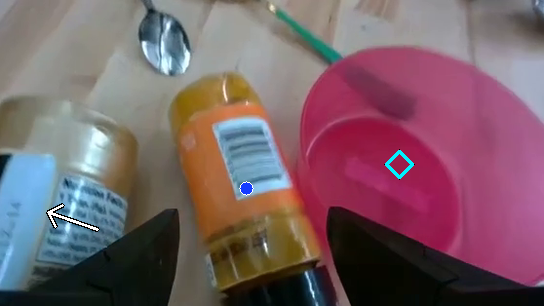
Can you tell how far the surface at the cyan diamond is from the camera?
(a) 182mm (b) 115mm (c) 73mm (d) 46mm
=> a
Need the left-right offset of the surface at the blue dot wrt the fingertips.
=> left: 4mm
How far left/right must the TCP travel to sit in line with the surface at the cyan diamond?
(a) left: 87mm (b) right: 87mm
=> b
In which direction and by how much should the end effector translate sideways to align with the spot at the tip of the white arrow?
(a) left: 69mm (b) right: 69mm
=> a
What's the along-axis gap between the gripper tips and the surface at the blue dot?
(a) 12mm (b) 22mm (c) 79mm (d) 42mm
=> a
